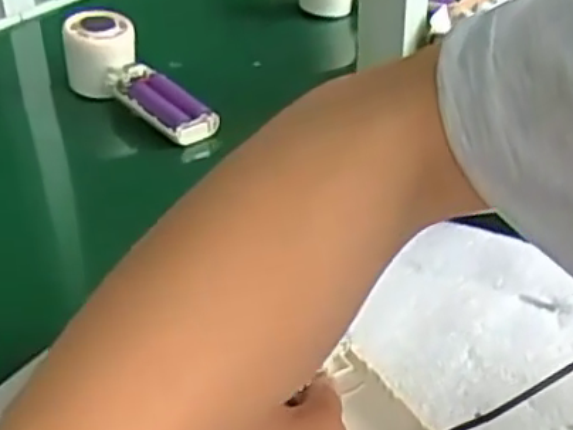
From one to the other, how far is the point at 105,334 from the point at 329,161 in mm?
84

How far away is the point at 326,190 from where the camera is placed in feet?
0.818

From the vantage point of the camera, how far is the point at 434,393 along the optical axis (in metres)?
0.396

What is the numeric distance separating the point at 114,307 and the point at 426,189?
0.351 ft

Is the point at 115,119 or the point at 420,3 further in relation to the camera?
the point at 115,119

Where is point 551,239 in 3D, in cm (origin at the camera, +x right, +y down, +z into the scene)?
(9.1, 0.8, 28.1)

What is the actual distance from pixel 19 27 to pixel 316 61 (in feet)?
0.997

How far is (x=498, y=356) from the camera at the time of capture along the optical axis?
415mm

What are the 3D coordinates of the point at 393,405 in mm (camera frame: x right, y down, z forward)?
(49, 87, 374)

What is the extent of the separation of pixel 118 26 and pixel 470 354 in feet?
1.426

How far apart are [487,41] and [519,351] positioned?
0.205m

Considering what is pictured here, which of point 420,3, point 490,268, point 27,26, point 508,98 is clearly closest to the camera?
point 508,98

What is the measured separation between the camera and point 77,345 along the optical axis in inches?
9.23

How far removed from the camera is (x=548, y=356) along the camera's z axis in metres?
0.413

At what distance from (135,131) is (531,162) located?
500 mm

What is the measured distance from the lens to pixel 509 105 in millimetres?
250

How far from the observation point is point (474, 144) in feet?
0.851

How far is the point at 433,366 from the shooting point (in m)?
0.412

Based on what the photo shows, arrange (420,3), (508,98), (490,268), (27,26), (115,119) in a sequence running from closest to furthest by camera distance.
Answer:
1. (508,98)
2. (490,268)
3. (420,3)
4. (115,119)
5. (27,26)

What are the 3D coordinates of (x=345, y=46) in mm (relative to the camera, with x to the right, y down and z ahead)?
(64, -180, 897)

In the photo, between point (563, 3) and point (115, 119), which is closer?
point (563, 3)

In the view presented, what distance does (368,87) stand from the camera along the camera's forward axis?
288 millimetres
